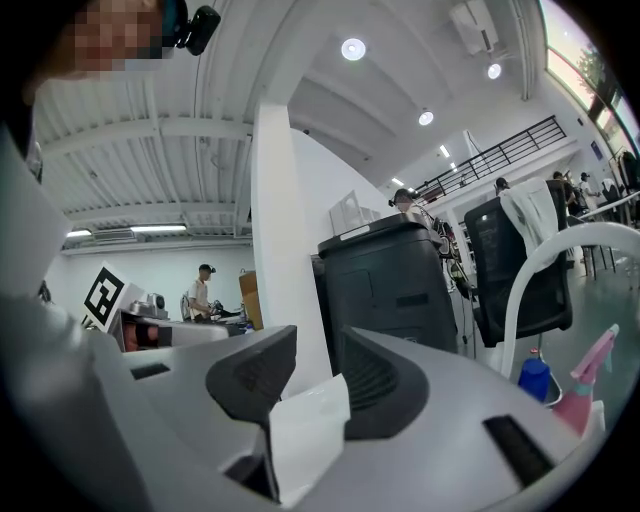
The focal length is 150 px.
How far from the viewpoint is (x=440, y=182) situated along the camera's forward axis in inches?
163.05

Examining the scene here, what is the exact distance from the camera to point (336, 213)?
2114mm

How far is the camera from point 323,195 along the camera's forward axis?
2.214 m

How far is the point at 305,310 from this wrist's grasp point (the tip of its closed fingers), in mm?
591

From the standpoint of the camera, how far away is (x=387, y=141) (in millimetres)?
4503

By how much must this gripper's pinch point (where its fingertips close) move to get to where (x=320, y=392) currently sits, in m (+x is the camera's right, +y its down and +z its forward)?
(0.006, 0.365, 0.252)

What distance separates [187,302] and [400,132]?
23.847ft

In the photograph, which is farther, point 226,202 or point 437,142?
point 437,142

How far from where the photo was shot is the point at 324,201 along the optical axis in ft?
7.155

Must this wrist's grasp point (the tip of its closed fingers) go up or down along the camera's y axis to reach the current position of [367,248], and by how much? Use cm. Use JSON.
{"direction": "up", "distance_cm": 7.3}

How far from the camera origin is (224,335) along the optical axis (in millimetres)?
131

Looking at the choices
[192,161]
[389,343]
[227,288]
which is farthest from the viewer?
[227,288]

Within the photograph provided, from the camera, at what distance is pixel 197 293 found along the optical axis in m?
1.835

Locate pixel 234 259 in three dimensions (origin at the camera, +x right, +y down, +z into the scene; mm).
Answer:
(-2296, 166, 3706)

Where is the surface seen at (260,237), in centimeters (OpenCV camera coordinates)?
(-26.3, -6.9, 63.2)

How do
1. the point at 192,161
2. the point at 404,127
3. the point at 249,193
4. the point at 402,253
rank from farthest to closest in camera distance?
the point at 404,127 → the point at 249,193 → the point at 192,161 → the point at 402,253

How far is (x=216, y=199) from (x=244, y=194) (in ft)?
2.513

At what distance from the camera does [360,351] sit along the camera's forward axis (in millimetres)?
82

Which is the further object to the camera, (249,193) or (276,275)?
(249,193)

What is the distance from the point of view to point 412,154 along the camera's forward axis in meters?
4.362

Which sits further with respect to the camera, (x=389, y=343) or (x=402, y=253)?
(x=402, y=253)

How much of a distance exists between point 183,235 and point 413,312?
15.540ft

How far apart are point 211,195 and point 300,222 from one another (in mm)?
2523

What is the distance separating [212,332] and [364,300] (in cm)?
57.3

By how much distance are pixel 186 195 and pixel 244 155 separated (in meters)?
1.547

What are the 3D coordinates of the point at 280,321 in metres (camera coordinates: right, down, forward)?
(-0.166, 0.282, 0.583)

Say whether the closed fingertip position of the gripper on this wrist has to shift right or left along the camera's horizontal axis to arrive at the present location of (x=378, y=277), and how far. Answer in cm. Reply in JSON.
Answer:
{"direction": "right", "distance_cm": 23.7}
